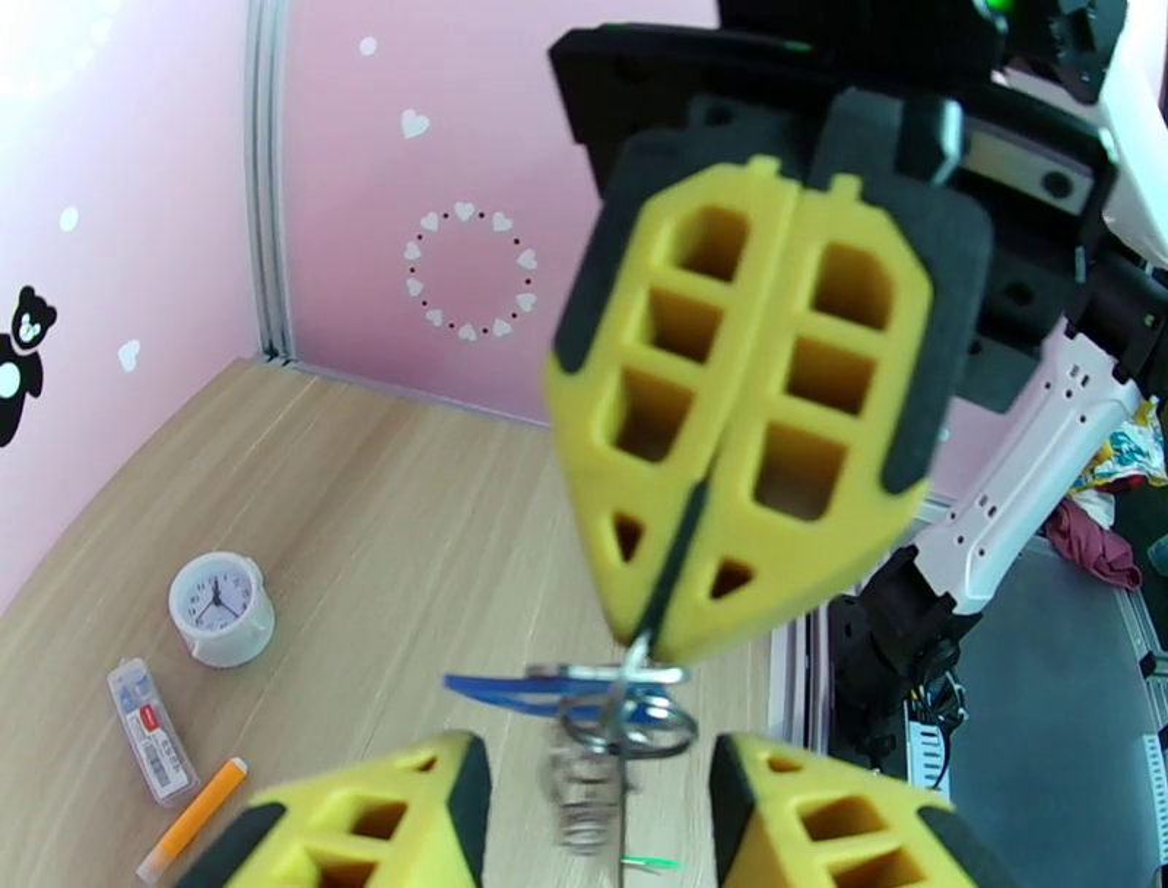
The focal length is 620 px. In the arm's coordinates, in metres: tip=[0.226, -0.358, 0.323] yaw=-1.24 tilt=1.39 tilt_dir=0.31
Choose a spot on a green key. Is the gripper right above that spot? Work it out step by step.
Green key: at (644, 863)
Going straight down, the gripper lands at: (613, 757)
Gap right in the picture ≈ 0.069 m
Gap up in the picture ≈ 0.058 m (measured parallel to the ground, though from here the point appears below the landing spot)
Picture right, in the arm's axes = (cos(yaw), sin(yaw)) = (cos(-1.24), sin(-1.24)) = (0.325, -0.946)
Picture up, in the arm's axes = (-sin(yaw), cos(yaw)) = (0.946, 0.325)
Move = gap right × picture right + gap up × picture up = 0.069 × (0.325, -0.946) + 0.058 × (0.946, 0.325) = (0.077, -0.046) m
Target = tip + move = (0.226, -0.358) + (0.077, -0.046) = (0.303, -0.404) m
Distance to move = √(0.077² + (-0.046)²) = 0.090 m
Lined up (within 0.02 m)? 0.090 ≥ 0.02, so no
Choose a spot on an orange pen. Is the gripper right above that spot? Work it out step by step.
Orange pen: at (190, 820)
Going straight down, the gripper lands at: (613, 757)
Gap right in the picture ≈ -0.241 m
Gap up in the picture ≈ 0.028 m (measured parallel to the ground, though from here the point appears below the landing spot)
Picture right, in the arm's axes = (cos(yaw), sin(yaw)) = (cos(-1.24), sin(-1.24)) = (0.325, -0.946)
Picture up, in the arm's axes = (-sin(yaw), cos(yaw)) = (0.946, 0.325)
Move = gap right × picture right + gap up × picture up = -0.241 × (0.325, -0.946) + 0.028 × (0.946, 0.325) = (-0.052, 0.237) m
Target = tip + move = (0.226, -0.358) + (-0.052, 0.237) = (0.174, -0.121) m
Distance to move = √((-0.052)² + 0.237²) = 0.243 m
Lined up (within 0.02 m)? 0.243 ≥ 0.02, so no
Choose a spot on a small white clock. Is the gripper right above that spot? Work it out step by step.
Small white clock: at (219, 606)
Going straight down, the gripper lands at: (613, 757)
Gap right in the picture ≈ -0.265 m
Gap up in the picture ≈ 0.202 m
Picture right, in the arm's axes = (cos(yaw), sin(yaw)) = (cos(-1.24), sin(-1.24)) = (0.325, -0.946)
Picture up, in the arm's axes = (-sin(yaw), cos(yaw)) = (0.946, 0.325)
Move = gap right × picture right + gap up × picture up = -0.265 × (0.325, -0.946) + 0.202 × (0.946, 0.325) = (0.105, 0.316) m
Target = tip + move = (0.226, -0.358) + (0.105, 0.316) = (0.331, -0.042) m
Distance to move = √(0.105² + 0.316²) = 0.333 m
Lined up (within 0.02 m)? 0.333 ≥ 0.02, so no
